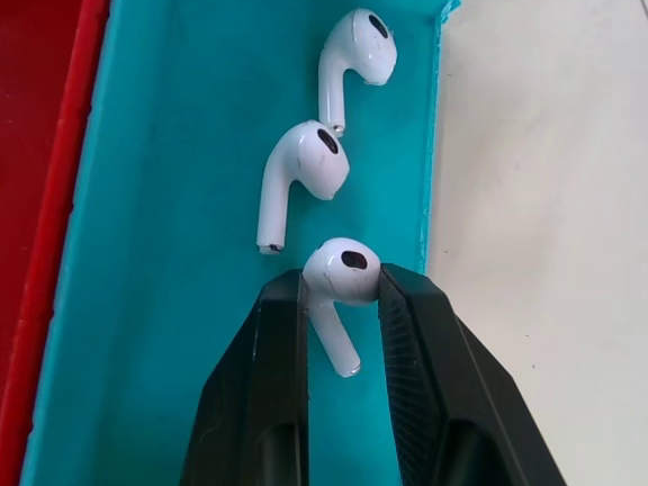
How much extra depth does pixel <482, 266> have over pixel <118, 420>? Measure in cm. 4.5cm
dist pixel <245, 61> to pixel <155, 264>? Measure in cm. 6.1cm
Give the depth of pixel <494, 395> relative to the camera. Measure in cm. 6.2cm
Distance from camera to pixel <145, 309>: does it exceed 7cm? (yes/no) yes
what is distance of pixel <155, 264> to the camera
Measure in cm. 11.1cm
Judging from the image, how far is pixel <494, 395> from pixel <176, 189>? Measure in cm. 8.9cm
